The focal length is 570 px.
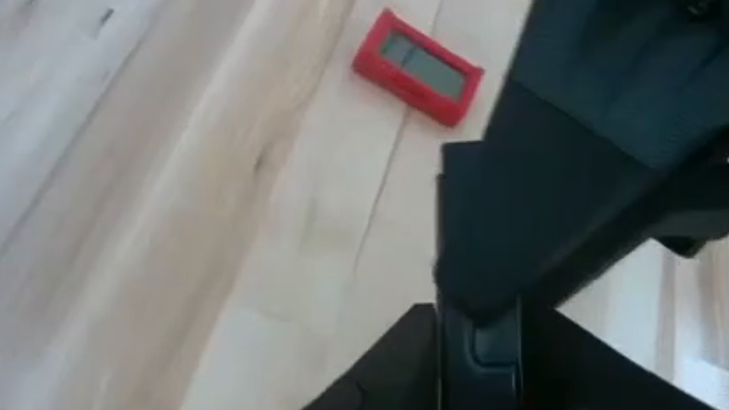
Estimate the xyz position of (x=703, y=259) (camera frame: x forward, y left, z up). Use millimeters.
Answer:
(316, -201, -32)

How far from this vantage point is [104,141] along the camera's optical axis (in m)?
0.238

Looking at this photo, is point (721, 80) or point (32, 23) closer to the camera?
point (721, 80)

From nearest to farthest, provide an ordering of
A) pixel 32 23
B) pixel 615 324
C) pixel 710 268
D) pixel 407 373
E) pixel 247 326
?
pixel 407 373 < pixel 247 326 < pixel 32 23 < pixel 615 324 < pixel 710 268

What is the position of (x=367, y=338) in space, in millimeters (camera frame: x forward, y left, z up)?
(236, -2, -55)

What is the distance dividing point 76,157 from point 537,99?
197mm

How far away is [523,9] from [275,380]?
0.270 meters

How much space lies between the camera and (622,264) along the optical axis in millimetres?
294

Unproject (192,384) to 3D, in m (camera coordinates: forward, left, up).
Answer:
(0.210, 0.061, -0.064)

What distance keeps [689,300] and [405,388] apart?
0.293m

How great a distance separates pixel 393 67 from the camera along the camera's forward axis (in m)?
0.286

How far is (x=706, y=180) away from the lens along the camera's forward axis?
4.92 inches

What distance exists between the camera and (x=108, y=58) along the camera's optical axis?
0.831ft

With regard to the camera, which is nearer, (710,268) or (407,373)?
(407,373)

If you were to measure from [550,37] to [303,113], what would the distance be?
18.9 centimetres

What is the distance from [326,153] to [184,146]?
0.199 ft

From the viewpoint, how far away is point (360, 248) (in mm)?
252

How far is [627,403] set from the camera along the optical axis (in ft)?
0.205

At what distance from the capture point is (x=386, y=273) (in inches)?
9.86

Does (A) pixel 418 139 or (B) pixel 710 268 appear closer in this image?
(A) pixel 418 139

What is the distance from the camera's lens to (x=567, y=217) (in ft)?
0.283

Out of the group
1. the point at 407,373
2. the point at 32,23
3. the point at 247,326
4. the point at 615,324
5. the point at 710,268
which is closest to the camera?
the point at 407,373
